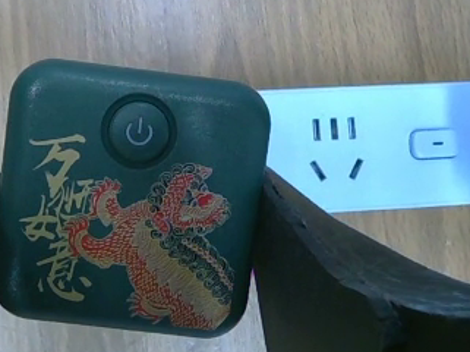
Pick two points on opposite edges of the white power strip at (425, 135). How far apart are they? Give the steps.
Physical size ≈ 4.4 cm
Edge pixels: (423, 84), (428, 206)
Apparent size = √((428 - 423)² + (206 - 84)²) = 122 px
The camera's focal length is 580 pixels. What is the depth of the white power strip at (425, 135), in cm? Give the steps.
Distance from the camera = focal length × physical size / apparent size = 580 × 4.4 / 122 = 20.9 cm
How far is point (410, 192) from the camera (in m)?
0.207
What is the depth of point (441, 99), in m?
0.210
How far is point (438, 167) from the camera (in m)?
0.208
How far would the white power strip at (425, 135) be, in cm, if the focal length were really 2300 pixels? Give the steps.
Distance from the camera = focal length × physical size / apparent size = 2300 × 4.4 / 122 = 83.0 cm
